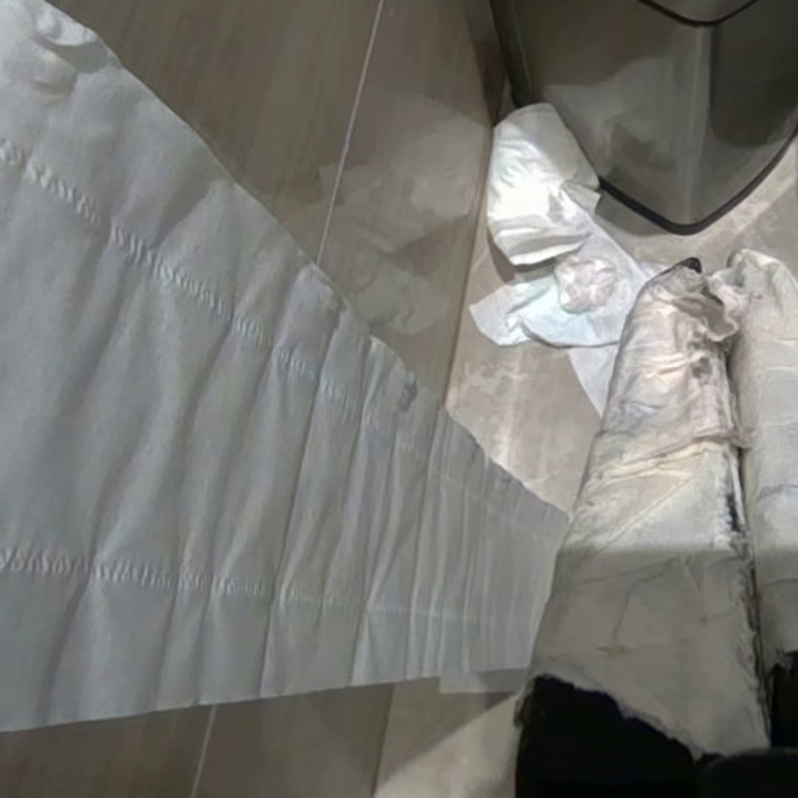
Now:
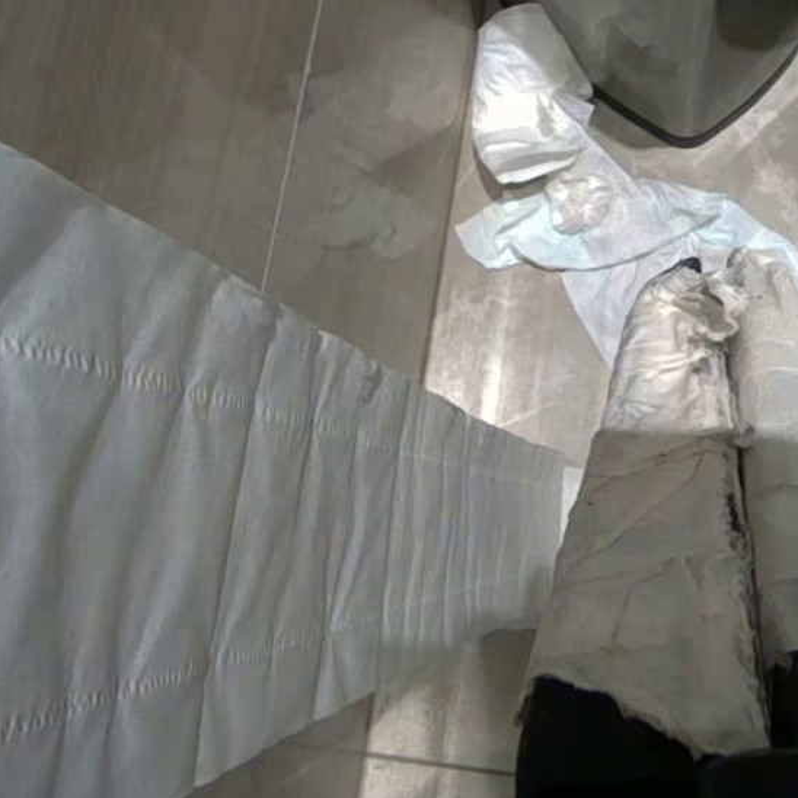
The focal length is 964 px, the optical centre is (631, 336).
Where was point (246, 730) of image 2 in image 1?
[300, 664]
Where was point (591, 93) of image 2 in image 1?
[598, 184]
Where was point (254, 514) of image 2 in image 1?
[315, 473]
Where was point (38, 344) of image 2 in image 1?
[185, 276]
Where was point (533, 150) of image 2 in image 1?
[543, 234]
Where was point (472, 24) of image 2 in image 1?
[488, 123]
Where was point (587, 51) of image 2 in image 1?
[594, 147]
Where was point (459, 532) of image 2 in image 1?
[475, 562]
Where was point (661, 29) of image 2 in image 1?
[661, 127]
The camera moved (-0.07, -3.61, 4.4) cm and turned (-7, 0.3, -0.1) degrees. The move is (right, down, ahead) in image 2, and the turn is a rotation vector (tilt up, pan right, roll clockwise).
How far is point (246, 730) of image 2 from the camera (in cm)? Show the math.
Same point in image 1: (300, 664)
Lens distortion: small
With the camera's turn undone = (300, 664) rotated by (7, -0.3, 0.1) degrees = (305, 537)
Shift in y = 537 − 730 = -193 px
Pixels from centre = 537 − 336 = 201 px
Depth = (focal length × move down − pixels from centre × move ahead) ÷ shift = (964 × (-3.61) − 201 × 4.4) ÷ (-193) = (-3480.04 − 884.4) ÷ (-193) = -4364.44 ÷ (-193) = 22.6 cm
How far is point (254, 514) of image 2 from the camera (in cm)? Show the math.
Same point in image 1: (315, 473)
Lens distortion: small
With the camera's turn undone = (315, 473) rotated by (7, -0.3, 0.1) degrees = (312, 354)
Shift in y = 354 − 514 = -160 px
Pixels from centre = 354 − 336 = 18 px
Depth = (focal length × move down − pixels from centre × move ahead) ÷ shift = (964 × (-3.61) − 18 × 4.4) ÷ (-160) = (-3480.04 − 79.2) ÷ (-160) = -3559.24 ÷ (-160) = 22.2 cm
